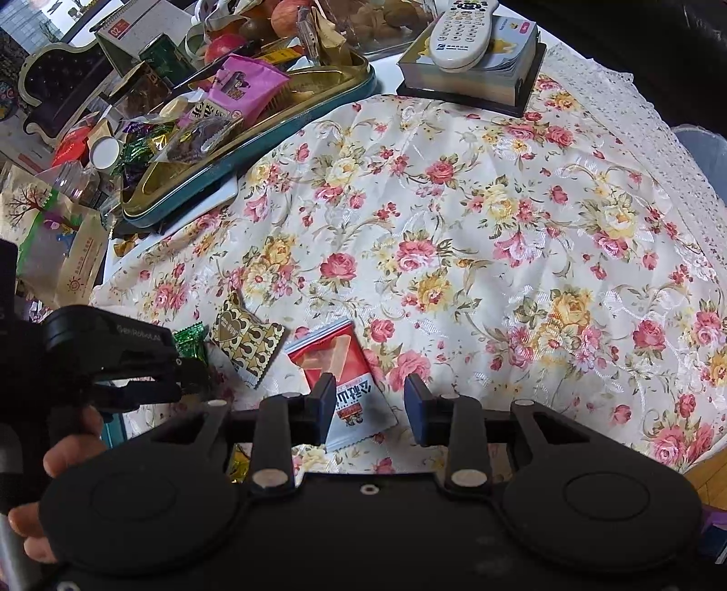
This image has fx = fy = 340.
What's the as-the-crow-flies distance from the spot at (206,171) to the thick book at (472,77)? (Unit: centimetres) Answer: 25.6 cm
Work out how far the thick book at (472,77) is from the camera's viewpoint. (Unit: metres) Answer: 0.240 m
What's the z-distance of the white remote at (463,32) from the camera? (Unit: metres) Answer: 0.218 m
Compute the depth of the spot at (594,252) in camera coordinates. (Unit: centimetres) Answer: 19.3 cm
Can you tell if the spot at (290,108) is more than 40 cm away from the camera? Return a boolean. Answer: false
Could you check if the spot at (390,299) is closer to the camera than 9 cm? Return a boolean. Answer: false
